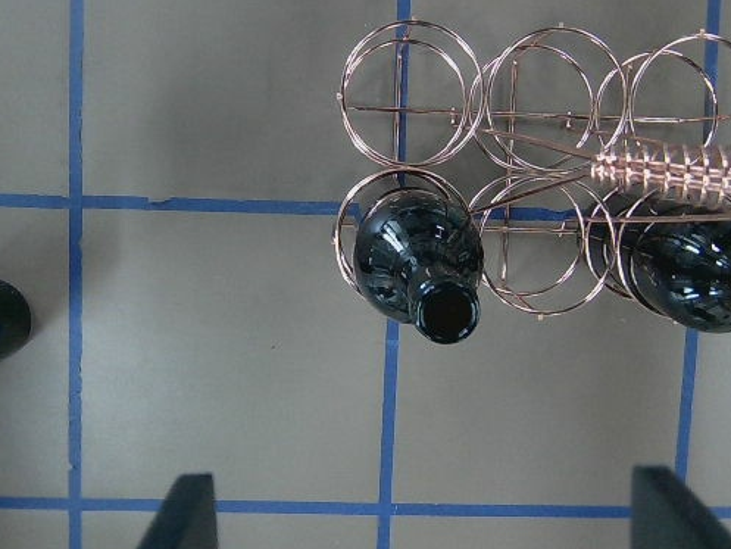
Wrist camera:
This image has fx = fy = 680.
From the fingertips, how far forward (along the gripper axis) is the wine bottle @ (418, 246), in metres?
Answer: Roughly 0.193 metres.
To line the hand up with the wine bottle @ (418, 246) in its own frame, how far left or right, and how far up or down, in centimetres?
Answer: The in-plane displacement from the gripper axis to the wine bottle @ (418, 246) amounts to 1.3 centimetres to the right and 3.0 centimetres up.
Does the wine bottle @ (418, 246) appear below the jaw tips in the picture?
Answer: No.
